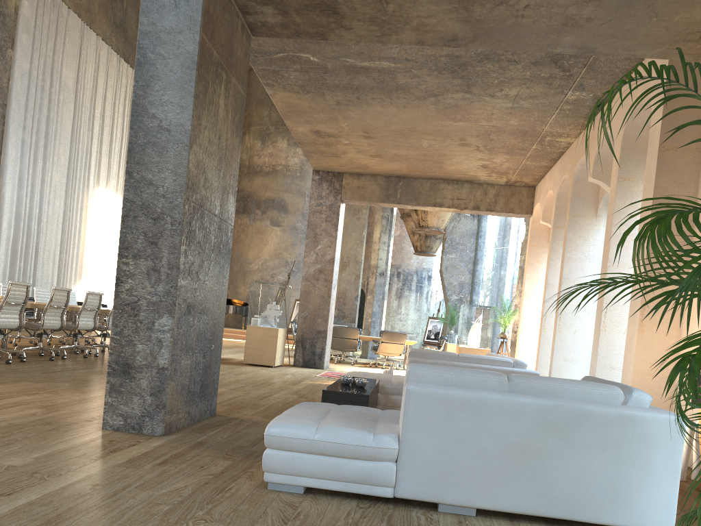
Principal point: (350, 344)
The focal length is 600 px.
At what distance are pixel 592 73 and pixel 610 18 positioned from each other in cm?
237

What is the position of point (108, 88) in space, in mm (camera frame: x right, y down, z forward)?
(-7468, -7908, 18565)

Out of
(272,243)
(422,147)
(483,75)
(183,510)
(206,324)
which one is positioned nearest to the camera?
(183,510)

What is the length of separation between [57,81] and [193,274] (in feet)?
49.2

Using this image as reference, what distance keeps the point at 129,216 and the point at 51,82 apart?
14613mm

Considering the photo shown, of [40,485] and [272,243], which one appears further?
[272,243]

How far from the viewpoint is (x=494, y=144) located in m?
9.09

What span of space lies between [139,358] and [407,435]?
6.89 ft

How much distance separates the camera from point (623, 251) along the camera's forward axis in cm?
653

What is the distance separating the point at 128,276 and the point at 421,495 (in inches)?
98.7

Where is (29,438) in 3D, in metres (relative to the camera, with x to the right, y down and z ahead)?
(-1.96, 0.57, 3.67)

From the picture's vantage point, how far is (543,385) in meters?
3.05

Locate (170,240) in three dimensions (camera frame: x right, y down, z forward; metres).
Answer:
(-1.22, -0.71, 4.09)

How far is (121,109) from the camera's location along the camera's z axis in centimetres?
1951

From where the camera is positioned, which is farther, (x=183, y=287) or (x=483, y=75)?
(x=483, y=75)

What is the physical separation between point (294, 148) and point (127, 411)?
75.3 feet

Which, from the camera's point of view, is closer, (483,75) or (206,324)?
(206,324)

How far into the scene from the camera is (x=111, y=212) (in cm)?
1958

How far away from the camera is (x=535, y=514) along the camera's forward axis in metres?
2.95

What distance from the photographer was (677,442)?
2.88 metres

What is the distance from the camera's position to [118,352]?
4146 millimetres

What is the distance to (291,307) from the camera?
25.7 meters

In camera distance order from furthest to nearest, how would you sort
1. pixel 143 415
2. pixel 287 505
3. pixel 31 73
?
pixel 31 73 → pixel 143 415 → pixel 287 505
